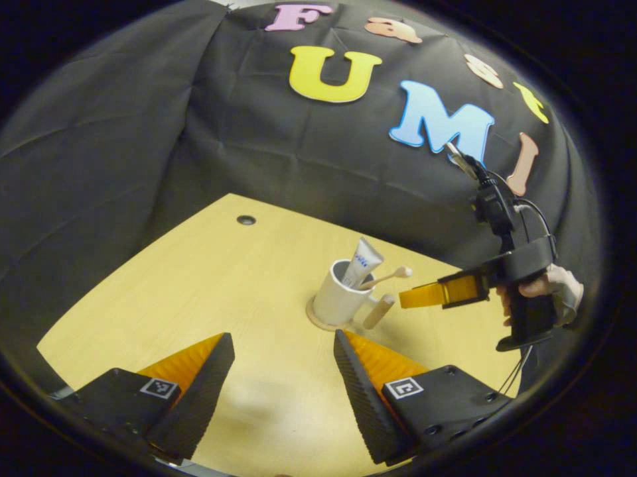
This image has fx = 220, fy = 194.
Checking: how far is the wooden handle seen at (379, 312) from my camera right now?
A) 191 millimeters
B) 334 millimeters
B
i need the depth for the spot at (164, 223)
A) 1355 millimeters
B) 2134 millimeters
C) 861 millimeters
C
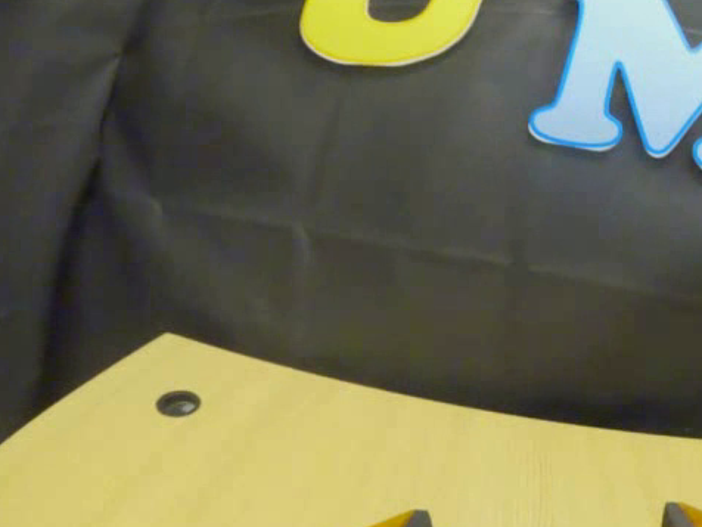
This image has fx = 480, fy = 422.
Checking: how far is the spot at (282, 313) from my camera right now?
A) 1471 millimeters
B) 794 millimeters
B
i need the depth for the spot at (471, 83)
A) 1313 millimeters
B) 652 millimeters
C) 2645 millimeters
D) 324 millimeters
B
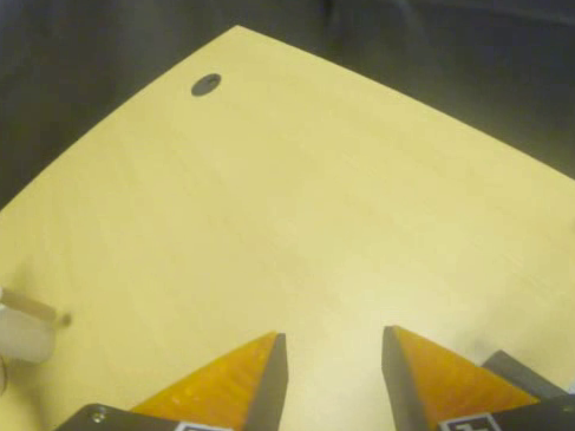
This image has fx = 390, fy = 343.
Checking: how far is the spot at (379, 69) from my camera right now?
A) 2012 millimeters
B) 1404 millimeters
C) 979 millimeters
D) 683 millimeters
D
i need the depth for the spot at (155, 171)
A) 878 millimeters
B) 494 millimeters
B
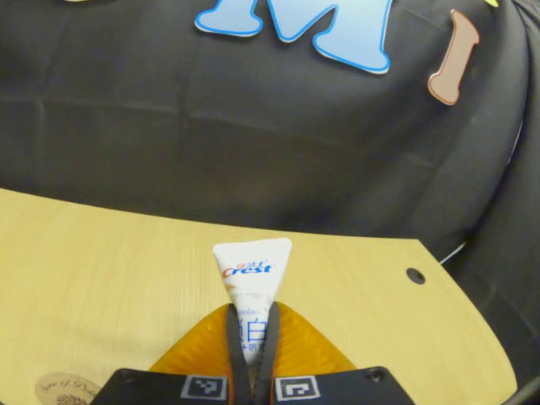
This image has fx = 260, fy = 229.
Checking: how far is the spot at (421, 286) from my camera right now?
A) 1094 millimeters
B) 479 millimeters
C) 724 millimeters
B
i need the depth for the toothpaste seen at (251, 279)
A) 68 millimeters
B) 137 millimeters
B
